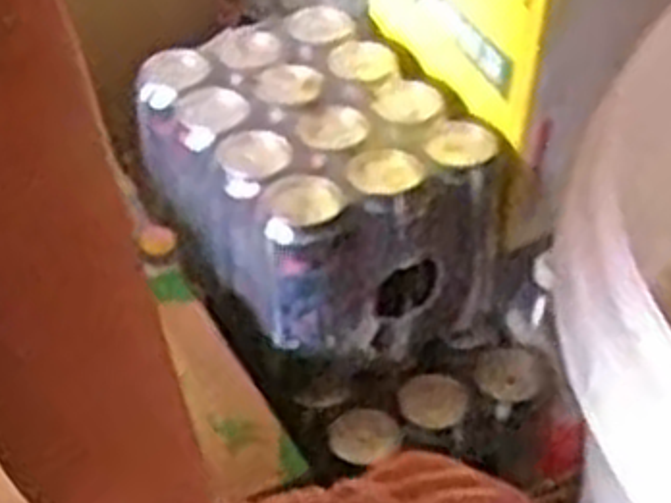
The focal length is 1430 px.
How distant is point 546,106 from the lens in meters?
1.039

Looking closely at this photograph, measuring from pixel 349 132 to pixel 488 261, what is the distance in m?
0.151

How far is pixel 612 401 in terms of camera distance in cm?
25.1

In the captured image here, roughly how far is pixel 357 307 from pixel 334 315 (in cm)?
2.2

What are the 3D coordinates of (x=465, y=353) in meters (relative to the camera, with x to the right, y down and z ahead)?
(0.104, 0.082, 1.145)

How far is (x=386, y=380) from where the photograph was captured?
3.695ft

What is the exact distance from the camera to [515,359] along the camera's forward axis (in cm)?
114.9

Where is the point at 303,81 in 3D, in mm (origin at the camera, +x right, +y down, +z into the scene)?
(-26, -135, 1145)

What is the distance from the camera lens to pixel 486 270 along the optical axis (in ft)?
3.703

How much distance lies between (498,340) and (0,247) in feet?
2.642

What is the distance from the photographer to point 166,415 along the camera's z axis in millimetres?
404

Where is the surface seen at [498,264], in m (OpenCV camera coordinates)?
(0.128, 0.011, 1.131)

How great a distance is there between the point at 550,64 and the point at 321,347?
0.264m

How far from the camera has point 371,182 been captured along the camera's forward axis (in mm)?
1044

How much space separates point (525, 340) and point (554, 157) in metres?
0.174

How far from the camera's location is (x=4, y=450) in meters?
0.405

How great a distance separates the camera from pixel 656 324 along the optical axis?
0.236 meters

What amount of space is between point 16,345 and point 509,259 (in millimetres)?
769
